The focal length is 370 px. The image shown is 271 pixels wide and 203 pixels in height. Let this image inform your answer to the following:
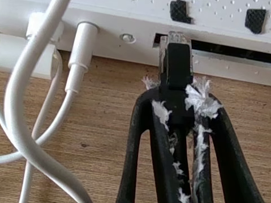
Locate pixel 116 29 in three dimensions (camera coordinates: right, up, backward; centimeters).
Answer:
(-0.8, 3.0, -15.5)

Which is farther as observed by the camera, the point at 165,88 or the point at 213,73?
the point at 213,73

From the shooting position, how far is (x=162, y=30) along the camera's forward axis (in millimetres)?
152

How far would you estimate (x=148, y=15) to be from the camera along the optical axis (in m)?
0.15

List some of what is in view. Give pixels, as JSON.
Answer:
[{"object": "ethernet cable", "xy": [176, 63]}]

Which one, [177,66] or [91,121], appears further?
[91,121]

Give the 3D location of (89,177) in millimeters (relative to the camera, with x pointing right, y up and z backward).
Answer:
(-20, -33, -157)

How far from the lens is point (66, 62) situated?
0.579ft

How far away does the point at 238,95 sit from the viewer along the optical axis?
177 mm

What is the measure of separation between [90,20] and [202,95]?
6.6 centimetres

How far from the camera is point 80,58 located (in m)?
0.15

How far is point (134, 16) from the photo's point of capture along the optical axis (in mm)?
146

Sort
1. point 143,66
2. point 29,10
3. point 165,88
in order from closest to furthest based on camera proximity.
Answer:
point 165,88, point 29,10, point 143,66

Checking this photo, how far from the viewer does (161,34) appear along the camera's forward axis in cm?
15.4

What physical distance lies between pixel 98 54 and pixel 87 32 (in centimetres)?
2.4

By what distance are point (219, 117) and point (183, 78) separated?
0.02 m

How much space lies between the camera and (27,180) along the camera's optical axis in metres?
0.15

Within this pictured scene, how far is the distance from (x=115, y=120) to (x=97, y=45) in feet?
0.12
